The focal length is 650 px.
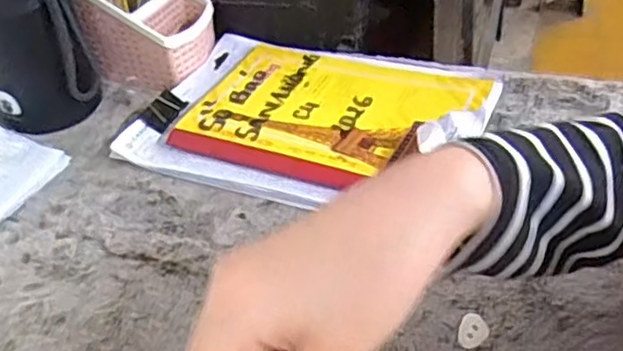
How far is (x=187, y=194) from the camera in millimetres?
527

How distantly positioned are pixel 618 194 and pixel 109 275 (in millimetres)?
340

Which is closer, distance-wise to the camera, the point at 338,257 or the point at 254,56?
the point at 338,257

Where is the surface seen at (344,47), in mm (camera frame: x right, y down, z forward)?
(34, -132, 666)

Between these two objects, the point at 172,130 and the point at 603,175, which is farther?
the point at 172,130

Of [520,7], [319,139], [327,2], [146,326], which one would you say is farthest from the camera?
[520,7]

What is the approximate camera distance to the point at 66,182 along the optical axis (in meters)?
0.55

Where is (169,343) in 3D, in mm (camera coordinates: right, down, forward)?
(-91, 108, 415)

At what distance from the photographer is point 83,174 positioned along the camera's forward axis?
0.56 metres

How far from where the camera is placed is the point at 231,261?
9.74 inches

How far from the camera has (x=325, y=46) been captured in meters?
0.67

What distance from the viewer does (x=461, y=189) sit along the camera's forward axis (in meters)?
0.25

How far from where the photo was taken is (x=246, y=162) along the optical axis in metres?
0.54

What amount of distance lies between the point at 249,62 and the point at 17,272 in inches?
11.55

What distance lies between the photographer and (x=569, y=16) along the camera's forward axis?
2.31 m

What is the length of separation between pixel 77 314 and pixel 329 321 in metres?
0.27

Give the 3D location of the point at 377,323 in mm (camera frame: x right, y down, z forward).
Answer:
(24, 54, 238)

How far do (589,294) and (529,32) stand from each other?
196.7 cm

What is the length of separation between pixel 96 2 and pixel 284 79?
192 mm

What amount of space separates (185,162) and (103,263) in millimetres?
119

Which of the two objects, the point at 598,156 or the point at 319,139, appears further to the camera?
the point at 319,139

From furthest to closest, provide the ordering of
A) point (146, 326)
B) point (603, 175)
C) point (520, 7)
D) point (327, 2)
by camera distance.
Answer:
point (520, 7), point (327, 2), point (146, 326), point (603, 175)

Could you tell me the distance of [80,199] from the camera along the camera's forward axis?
0.53m
